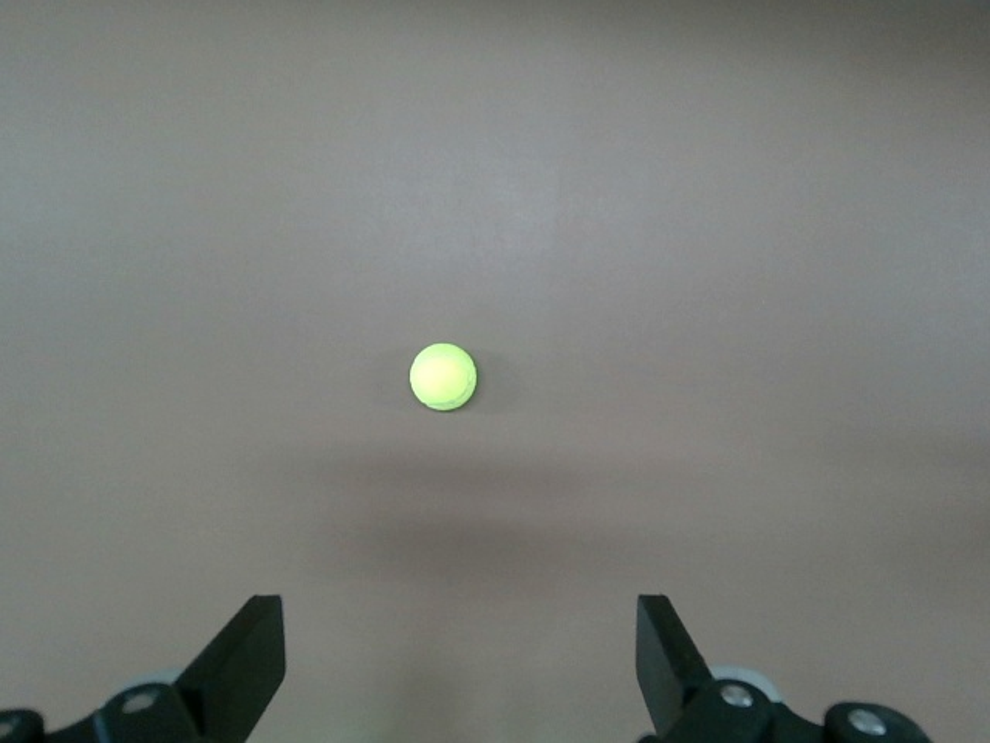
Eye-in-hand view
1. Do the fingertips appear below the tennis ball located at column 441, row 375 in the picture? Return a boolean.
true
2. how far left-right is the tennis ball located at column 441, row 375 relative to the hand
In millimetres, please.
left 46
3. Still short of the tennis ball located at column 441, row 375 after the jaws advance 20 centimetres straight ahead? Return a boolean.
true
